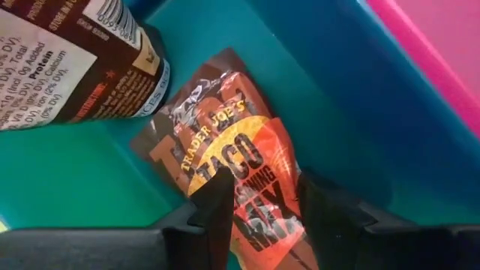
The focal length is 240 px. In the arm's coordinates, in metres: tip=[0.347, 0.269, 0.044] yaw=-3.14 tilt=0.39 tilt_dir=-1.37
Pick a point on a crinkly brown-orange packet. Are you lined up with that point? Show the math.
Crinkly brown-orange packet: at (226, 160)
Going straight down, the gripper lands at: (264, 179)
Offset right in the picture ≈ -0.017 m
Offset up in the picture ≈ 0.008 m
Picture right, in the arm's axes = (cos(yaw), sin(yaw)) = (cos(-3.14), sin(-3.14)) = (-1.000, -0.002)
Picture up, in the arm's axes = (-sin(yaw), cos(yaw)) = (0.002, -1.000)
Move = offset right × picture right + offset up × picture up = -0.017 × (-1.000, -0.002) + 0.008 × (0.002, -1.000) = (0.017, -0.008) m
New position = tip + move = (0.347, 0.269) + (0.017, -0.008) = (0.364, 0.261) m
Distance to move = √(0.017² + (-0.008)²) = 0.019 m
Lined up (within 0.02 m)? 0.019 < 0.02, so yes
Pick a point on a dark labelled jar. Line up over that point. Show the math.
Dark labelled jar: at (71, 60)
Going straight down, the gripper lands at: (264, 179)
Offset right in the picture ≈ -0.061 m
Offset up in the picture ≈ 0.042 m
Picture right, in the arm's axes = (cos(yaw), sin(yaw)) = (cos(-3.14), sin(-3.14)) = (-1.000, -0.002)
Picture up, in the arm's axes = (-sin(yaw), cos(yaw)) = (0.002, -1.000)
Move = offset right × picture right + offset up × picture up = -0.061 × (-1.000, -0.002) + 0.042 × (0.002, -1.000) = (0.061, -0.042) m
New position = tip + move = (0.347, 0.269) + (0.061, -0.042) = (0.408, 0.227) m
Distance to move = √(0.061² + (-0.042)²) = 0.074 m
Already lined up (within 0.02 m)? 0.074 ≥ 0.02, so no
